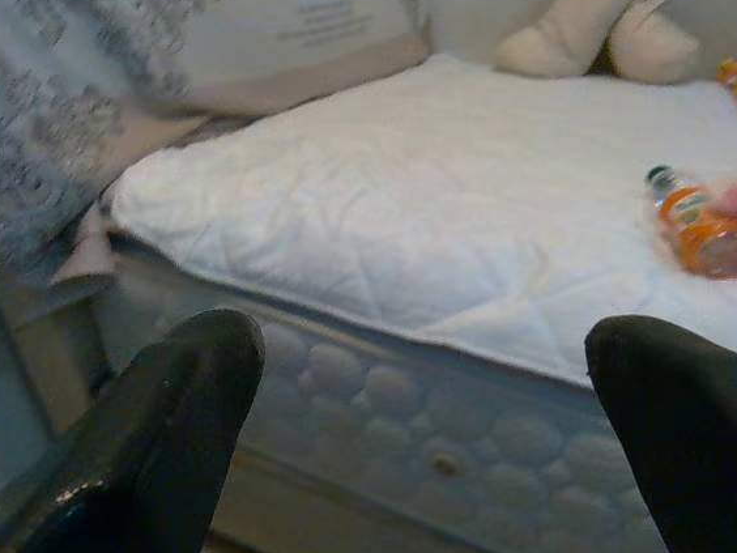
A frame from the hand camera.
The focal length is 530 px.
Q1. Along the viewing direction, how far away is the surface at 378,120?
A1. Approx. 36.0 in

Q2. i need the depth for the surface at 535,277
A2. Approx. 19.7 in

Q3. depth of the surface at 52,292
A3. Approx. 25.8 in

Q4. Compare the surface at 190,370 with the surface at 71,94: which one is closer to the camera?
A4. The surface at 190,370

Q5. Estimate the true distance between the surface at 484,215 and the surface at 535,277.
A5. Approx. 4.6 in

